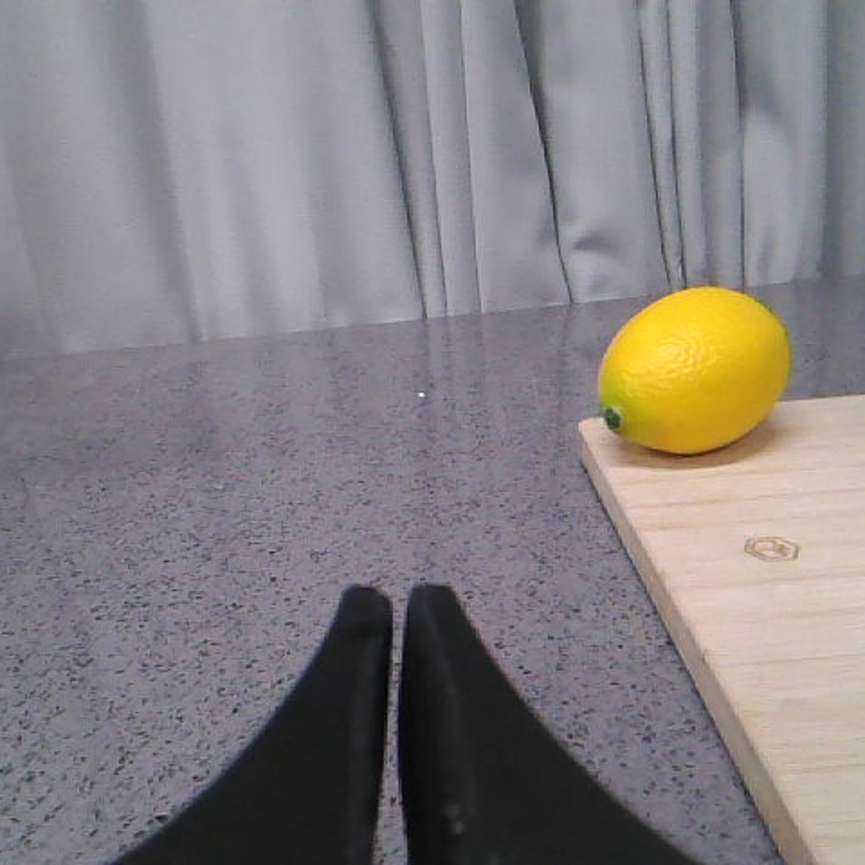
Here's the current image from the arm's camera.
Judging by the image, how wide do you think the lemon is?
7.5 cm
